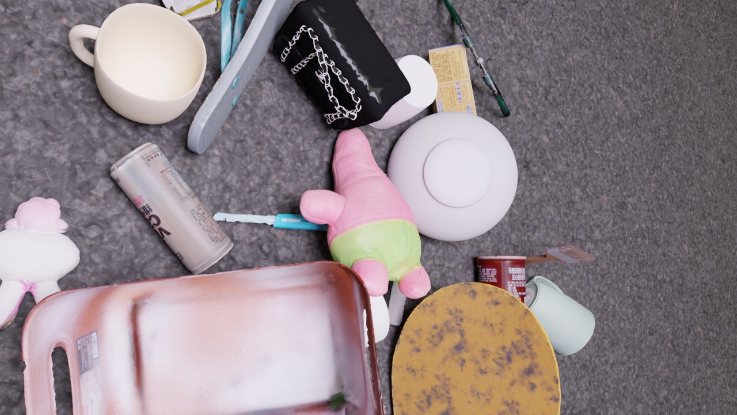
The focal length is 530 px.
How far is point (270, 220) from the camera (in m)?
0.623
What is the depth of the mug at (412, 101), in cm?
70.4
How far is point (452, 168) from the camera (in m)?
0.661
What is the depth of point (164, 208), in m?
0.517
